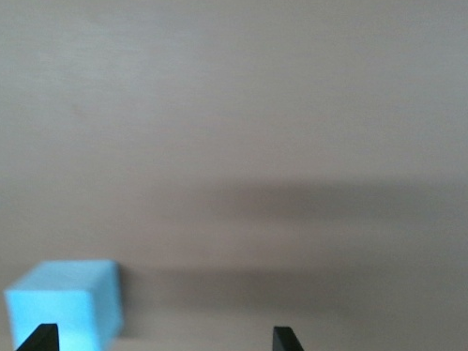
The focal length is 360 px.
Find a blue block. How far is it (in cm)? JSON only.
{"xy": [69, 312], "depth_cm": 24.4}
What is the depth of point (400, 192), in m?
0.277
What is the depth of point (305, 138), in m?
0.274
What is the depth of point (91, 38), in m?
0.271
